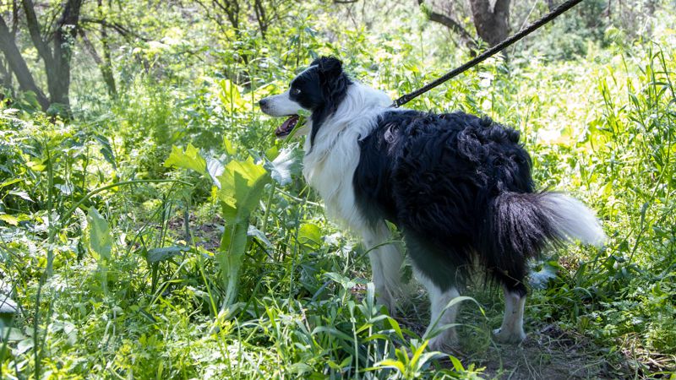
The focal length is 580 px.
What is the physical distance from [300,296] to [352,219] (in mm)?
509

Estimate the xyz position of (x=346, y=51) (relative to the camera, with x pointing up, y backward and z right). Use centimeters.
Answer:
(129, -542, 7)

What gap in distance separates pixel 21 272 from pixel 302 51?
3.25 m

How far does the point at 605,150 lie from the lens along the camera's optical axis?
171 inches

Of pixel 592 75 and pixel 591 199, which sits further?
pixel 592 75

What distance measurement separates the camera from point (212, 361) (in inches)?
82.7

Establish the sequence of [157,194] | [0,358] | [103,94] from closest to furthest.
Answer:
1. [0,358]
2. [157,194]
3. [103,94]

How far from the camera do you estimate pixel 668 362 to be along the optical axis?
2.58 meters

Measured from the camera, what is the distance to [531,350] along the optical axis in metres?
2.77

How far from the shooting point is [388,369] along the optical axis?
2.18m

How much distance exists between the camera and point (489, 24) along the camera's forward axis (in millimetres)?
9062

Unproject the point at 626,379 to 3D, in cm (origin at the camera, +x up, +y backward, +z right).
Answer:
(-82, -253, 125)

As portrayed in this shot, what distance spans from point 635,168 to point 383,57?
2045mm

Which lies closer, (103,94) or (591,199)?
(591,199)

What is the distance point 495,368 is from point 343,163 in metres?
1.25

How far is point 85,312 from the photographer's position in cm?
240

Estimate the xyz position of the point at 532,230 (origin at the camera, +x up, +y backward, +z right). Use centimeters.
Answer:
(-17, -236, 78)

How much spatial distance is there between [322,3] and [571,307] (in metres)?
8.13

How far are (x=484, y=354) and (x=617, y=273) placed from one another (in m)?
1.00

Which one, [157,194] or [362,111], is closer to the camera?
[362,111]

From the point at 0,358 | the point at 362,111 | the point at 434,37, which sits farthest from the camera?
the point at 434,37

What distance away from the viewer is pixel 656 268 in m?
3.14

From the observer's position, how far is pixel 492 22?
9.05 metres
